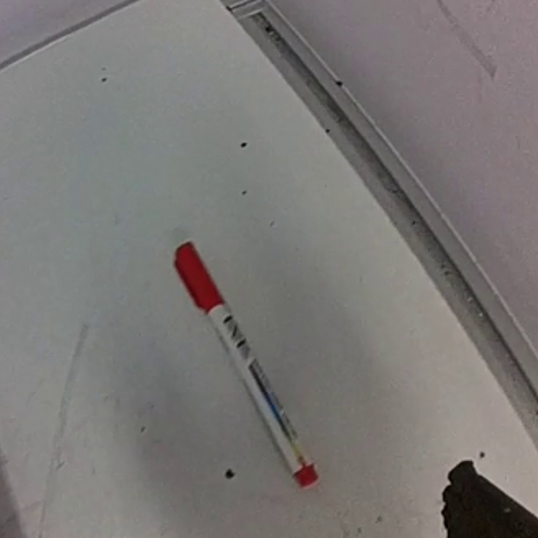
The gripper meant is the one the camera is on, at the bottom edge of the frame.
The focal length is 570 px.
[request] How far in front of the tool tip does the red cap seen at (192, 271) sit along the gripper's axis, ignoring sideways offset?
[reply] 0.203 metres along the approach axis.
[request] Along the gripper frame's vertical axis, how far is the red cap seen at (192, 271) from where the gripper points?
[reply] It's 0.066 metres down in the gripper's frame.
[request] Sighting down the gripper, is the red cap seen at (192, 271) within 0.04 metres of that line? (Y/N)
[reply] N
